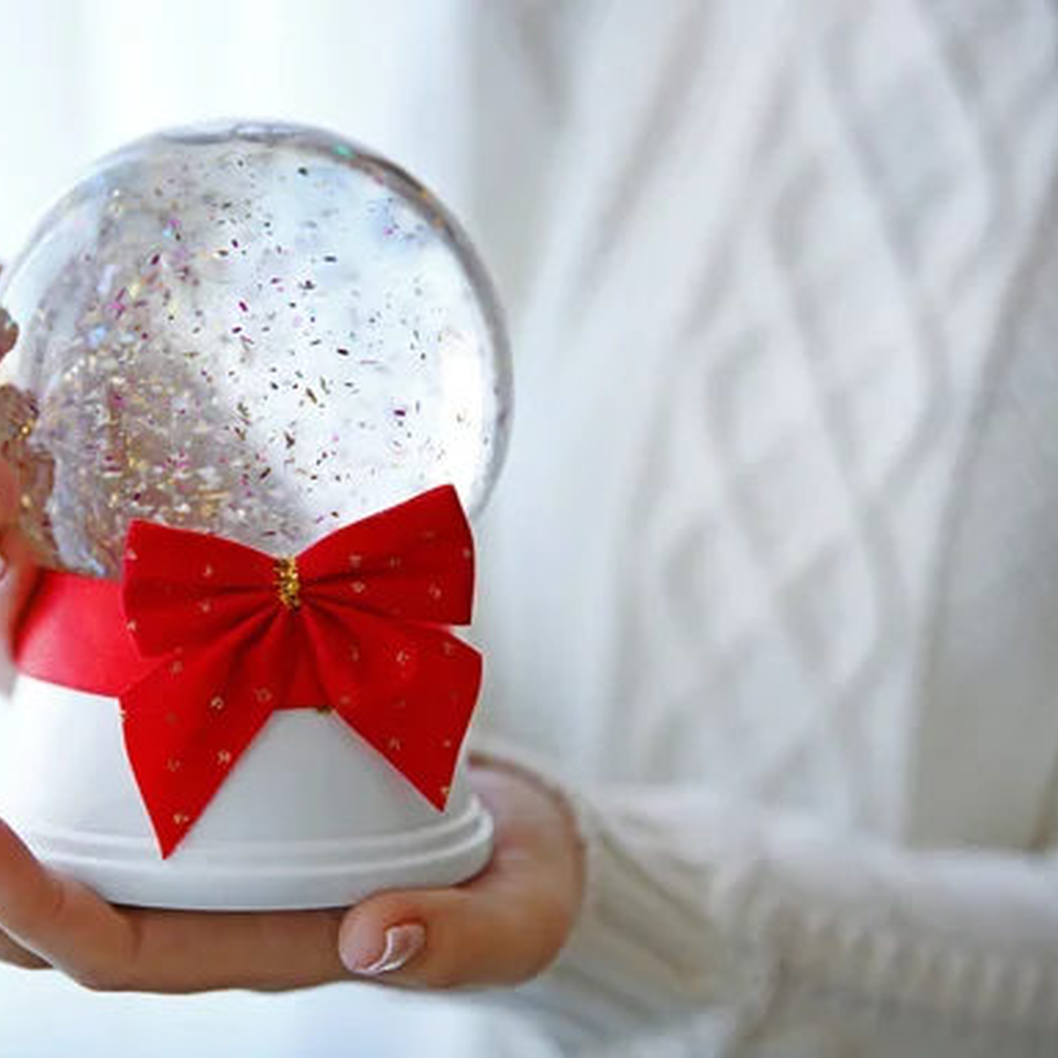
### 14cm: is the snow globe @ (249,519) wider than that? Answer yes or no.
No

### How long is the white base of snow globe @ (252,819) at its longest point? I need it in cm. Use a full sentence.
Physically, the white base of snow globe @ (252,819) is about 9.6cm in length.

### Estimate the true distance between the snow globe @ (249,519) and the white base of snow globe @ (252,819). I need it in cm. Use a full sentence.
Measured point to point, the snow globe @ (249,519) and the white base of snow globe @ (252,819) are 6.1cm apart.

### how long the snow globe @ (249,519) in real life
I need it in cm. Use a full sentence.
Lengthwise, the snow globe @ (249,519) comes in at around 15.6cm.

